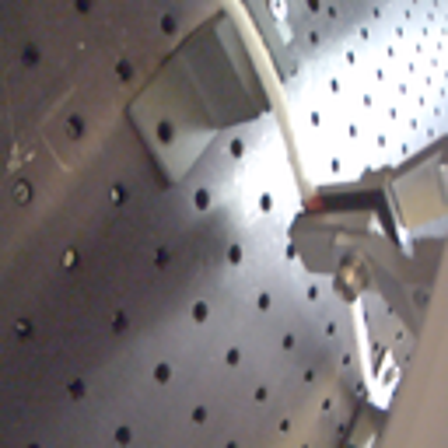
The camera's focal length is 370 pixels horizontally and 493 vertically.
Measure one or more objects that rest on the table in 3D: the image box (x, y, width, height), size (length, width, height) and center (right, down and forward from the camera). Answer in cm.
1. gray metal bracket: [130, 14, 136, 168], [3.4, 2.9, 2.9], [-1.0, -3.1, 12.7] cm

